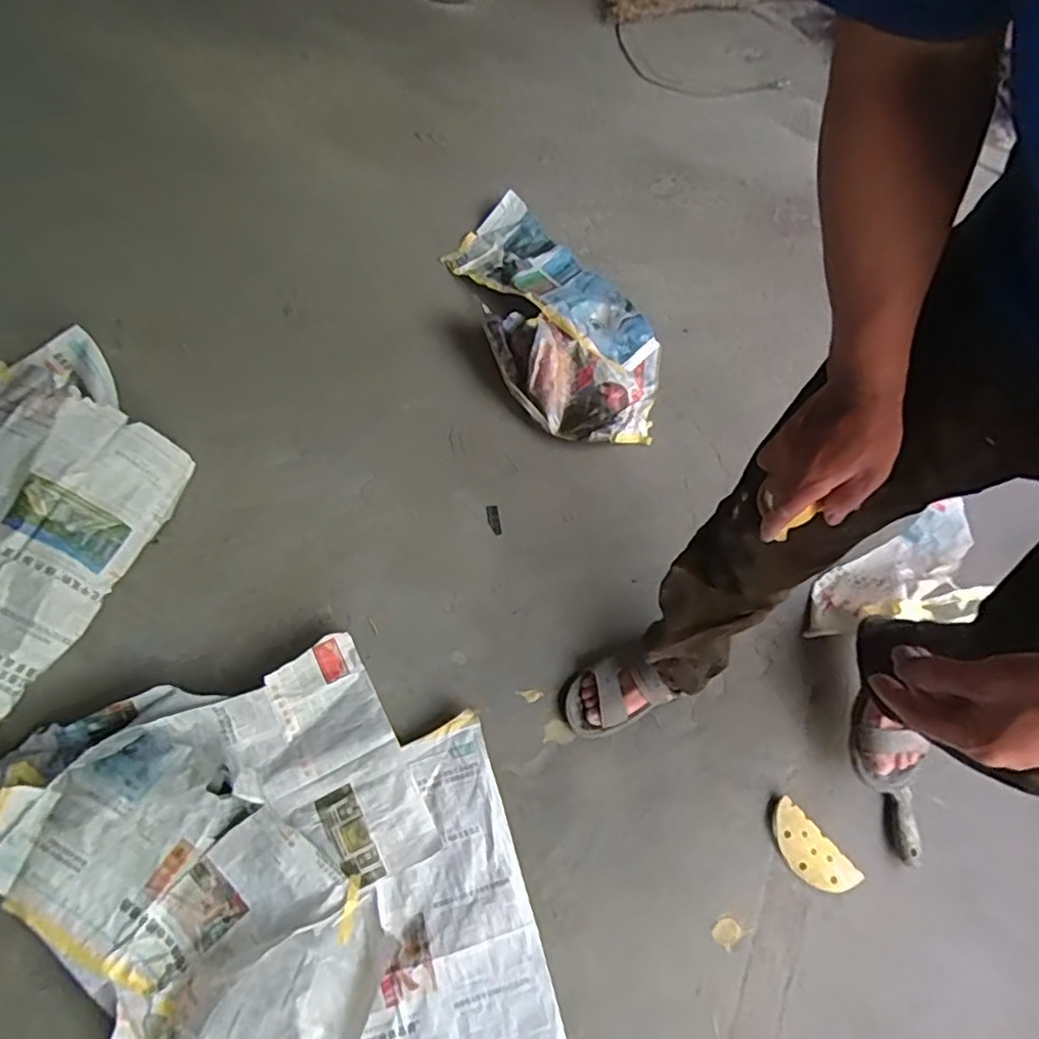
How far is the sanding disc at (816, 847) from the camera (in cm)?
90.0
